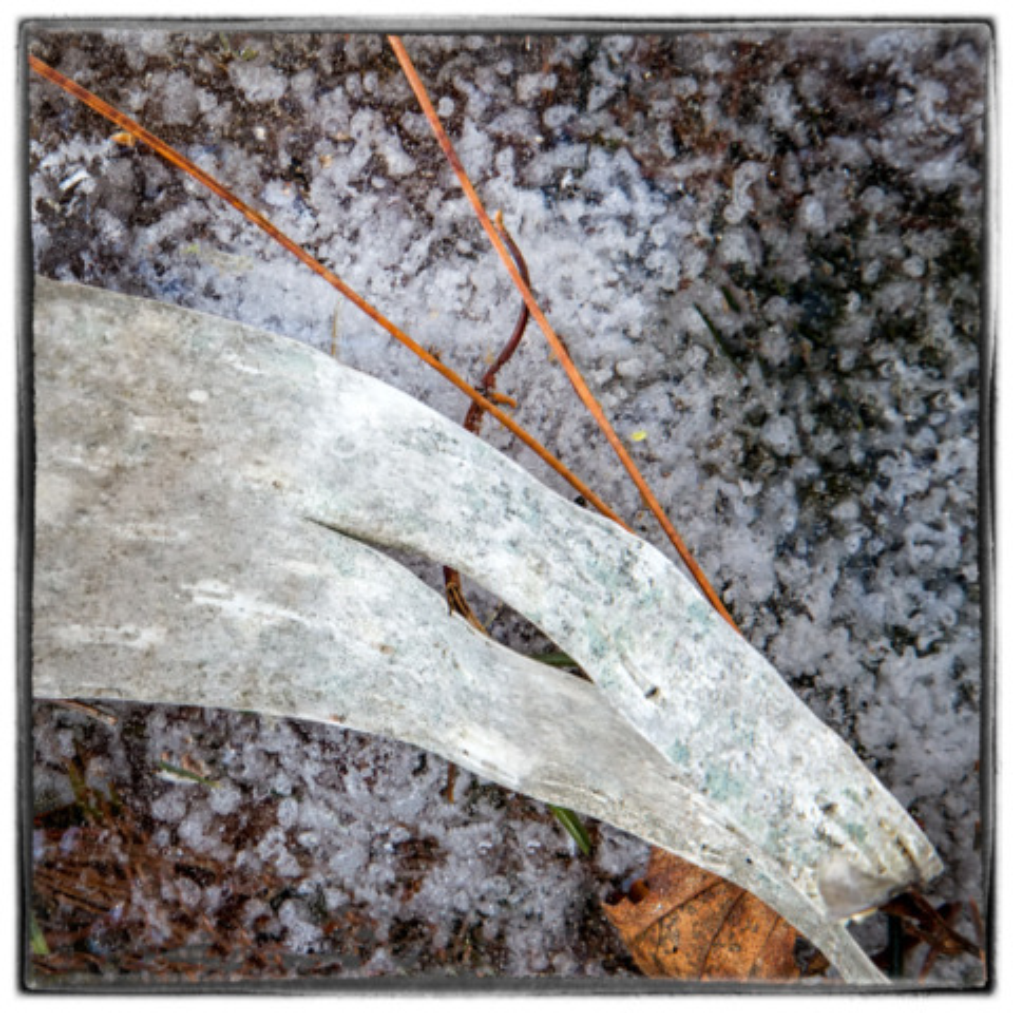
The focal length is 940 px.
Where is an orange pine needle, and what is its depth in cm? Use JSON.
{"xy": [323, 275], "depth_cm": 11.2}
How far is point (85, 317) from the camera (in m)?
0.101
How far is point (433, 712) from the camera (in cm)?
10.8
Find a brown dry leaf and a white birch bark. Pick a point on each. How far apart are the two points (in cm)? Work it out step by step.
Brown dry leaf: at (701, 927), depth ≈ 11.5 cm
White birch bark: at (357, 640), depth ≈ 10.4 cm
Difference in the image plane ≈ 5.5 cm
Depth difference = 11.5 − 10.4 = 1.1 cm
Total distance = √(difference in the image plane² + depth difference²) = √(5.5² + 1.1²) = 5.6 cm
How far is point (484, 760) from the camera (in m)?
0.110
